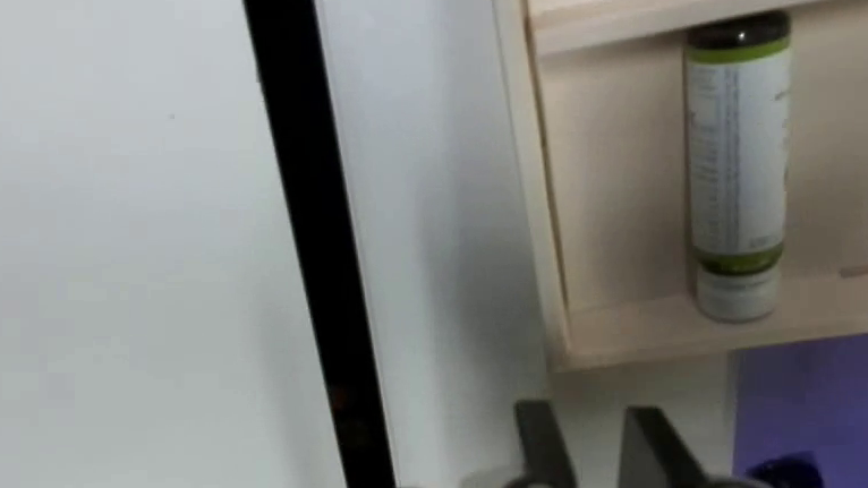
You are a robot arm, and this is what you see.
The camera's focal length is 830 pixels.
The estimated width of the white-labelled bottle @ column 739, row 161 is 2.6 cm.
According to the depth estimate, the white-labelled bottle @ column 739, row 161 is 21.7 cm from the camera.
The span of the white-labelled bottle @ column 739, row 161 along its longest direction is 8.2 cm.
